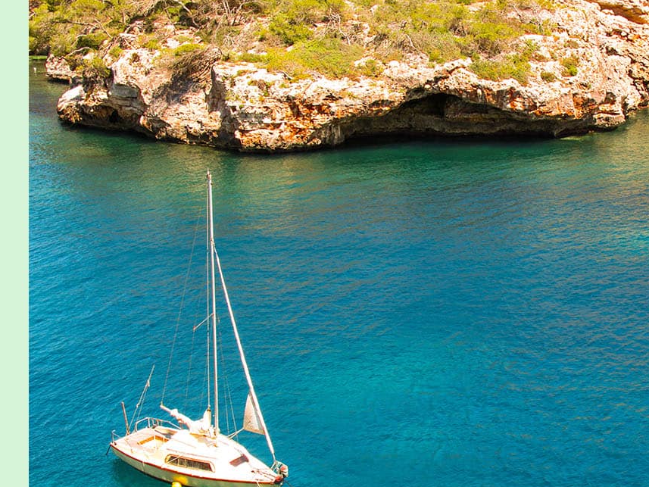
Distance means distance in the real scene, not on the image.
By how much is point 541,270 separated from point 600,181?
18.8 metres

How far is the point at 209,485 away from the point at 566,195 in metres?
37.9

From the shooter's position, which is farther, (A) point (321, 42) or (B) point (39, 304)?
(A) point (321, 42)

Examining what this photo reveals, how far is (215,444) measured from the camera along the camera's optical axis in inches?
1423

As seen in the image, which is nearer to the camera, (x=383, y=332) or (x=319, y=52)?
(x=383, y=332)

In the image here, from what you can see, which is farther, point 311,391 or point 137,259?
point 137,259

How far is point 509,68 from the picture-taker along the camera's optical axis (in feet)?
246

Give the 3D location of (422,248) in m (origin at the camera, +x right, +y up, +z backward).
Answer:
(5.88, -0.31, -55.76)

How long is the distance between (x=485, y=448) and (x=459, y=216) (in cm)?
2686

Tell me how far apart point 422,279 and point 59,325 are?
19.0 m

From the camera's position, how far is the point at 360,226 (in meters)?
60.4

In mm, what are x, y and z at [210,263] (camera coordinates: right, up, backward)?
(-4520, -806, -38442)

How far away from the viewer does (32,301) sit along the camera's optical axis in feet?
173

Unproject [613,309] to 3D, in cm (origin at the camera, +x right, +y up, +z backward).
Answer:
(1496, -342, -4619)

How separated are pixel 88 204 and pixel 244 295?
858 inches

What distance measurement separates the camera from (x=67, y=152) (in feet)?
277

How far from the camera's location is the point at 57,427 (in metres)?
41.0

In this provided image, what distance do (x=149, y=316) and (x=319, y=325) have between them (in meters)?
8.95

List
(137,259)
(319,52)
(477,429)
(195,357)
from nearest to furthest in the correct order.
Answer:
(477,429) → (195,357) → (137,259) → (319,52)

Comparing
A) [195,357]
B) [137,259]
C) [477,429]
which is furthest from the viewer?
[137,259]

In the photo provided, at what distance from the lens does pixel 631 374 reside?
40.0 m

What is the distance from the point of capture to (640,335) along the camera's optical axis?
4327 cm

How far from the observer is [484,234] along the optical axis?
188 ft
